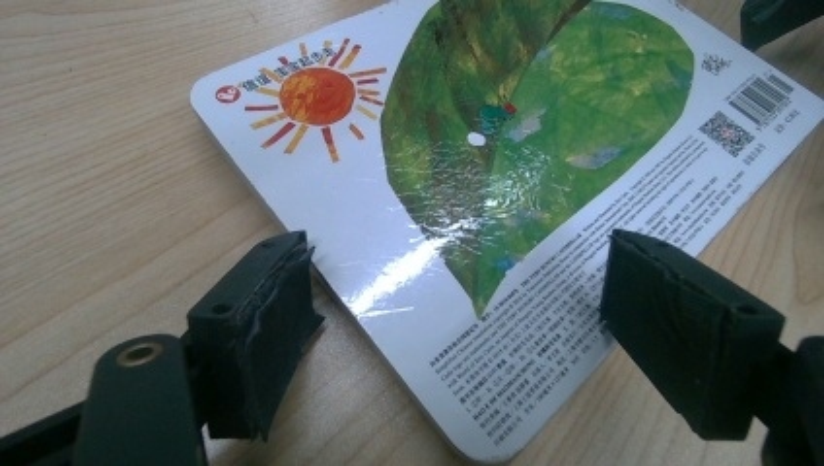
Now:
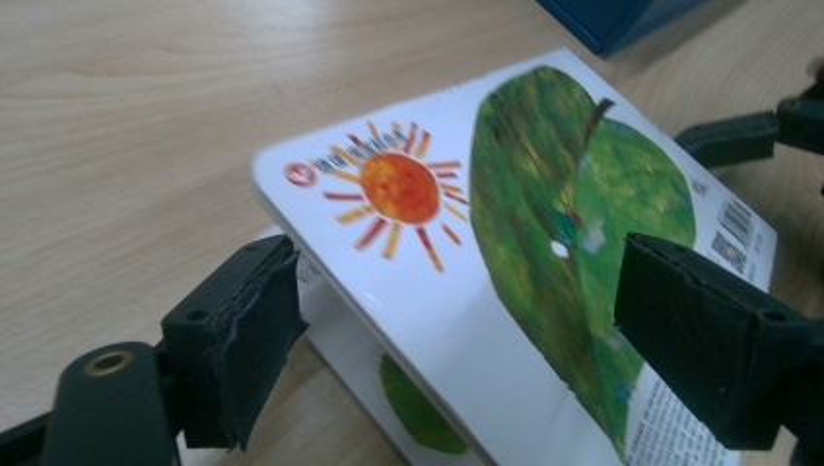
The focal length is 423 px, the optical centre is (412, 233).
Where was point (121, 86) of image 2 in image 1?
[84, 23]
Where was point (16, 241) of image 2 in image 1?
out of view
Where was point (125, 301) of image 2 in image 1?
[79, 228]
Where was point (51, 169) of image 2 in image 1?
[7, 103]
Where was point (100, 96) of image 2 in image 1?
[61, 32]
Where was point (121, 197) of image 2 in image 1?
[80, 126]
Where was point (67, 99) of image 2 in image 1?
[27, 38]
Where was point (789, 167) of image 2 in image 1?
out of view
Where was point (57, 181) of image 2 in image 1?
[13, 114]
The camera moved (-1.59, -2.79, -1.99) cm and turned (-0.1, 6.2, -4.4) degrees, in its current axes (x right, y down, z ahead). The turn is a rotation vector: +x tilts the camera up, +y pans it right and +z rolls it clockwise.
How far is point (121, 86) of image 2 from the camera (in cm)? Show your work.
Match in image 1: (84, 23)
Lens distortion: small
Without the rotation = (84, 23) rotated by (0.1, -6.2, 4.4) degrees = (23, -27)
Shift in y = -27 - 86 = -113 px
Pixels from centre = -27 - 233 = -260 px
Depth = (focal length × move down - pixels from centre × move ahead) / shift = (423 × (-2.79) - (-260) × (-1.99)) / (-113) = (-1180.17 - 517.4) / (-113) = -1697.57 / (-113) = 15.0 cm
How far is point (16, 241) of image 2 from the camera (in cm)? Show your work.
Match in image 1: out of view, so can't triangulate
Depth by eye ≈ 11.7 cm
